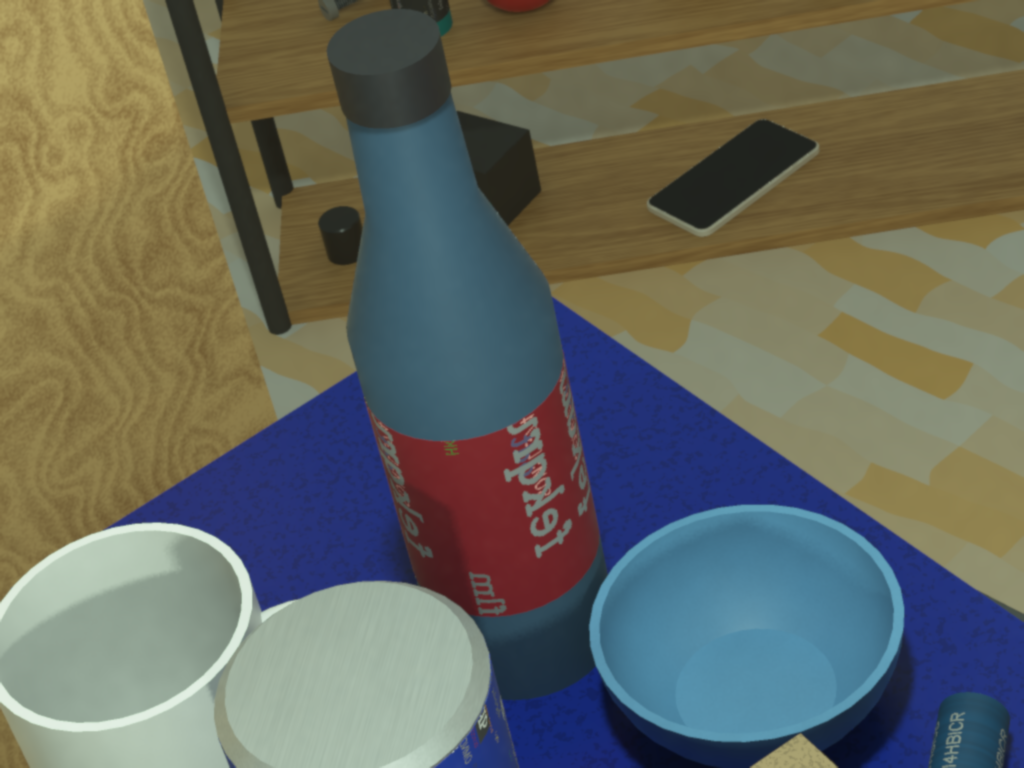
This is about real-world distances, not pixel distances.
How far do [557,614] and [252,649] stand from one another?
0.126 m

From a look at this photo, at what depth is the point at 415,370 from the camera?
0.629m

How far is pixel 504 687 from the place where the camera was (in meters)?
0.717

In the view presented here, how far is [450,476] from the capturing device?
654mm

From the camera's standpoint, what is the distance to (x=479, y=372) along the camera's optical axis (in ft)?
2.063

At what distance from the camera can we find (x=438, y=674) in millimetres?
587

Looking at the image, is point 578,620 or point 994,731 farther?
point 578,620

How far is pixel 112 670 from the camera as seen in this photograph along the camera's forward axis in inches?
28.03

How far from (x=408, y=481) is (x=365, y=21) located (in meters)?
0.141

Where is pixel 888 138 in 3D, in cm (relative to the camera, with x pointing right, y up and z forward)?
(34.4, 22.4, 206.8)

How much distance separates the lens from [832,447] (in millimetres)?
1809

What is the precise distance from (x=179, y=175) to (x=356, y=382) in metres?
0.172

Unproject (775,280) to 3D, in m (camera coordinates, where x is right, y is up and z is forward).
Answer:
(0.229, 0.090, 1.971)

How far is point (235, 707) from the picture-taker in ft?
1.935

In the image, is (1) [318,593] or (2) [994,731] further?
(2) [994,731]

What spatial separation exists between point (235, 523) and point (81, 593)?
0.119 metres

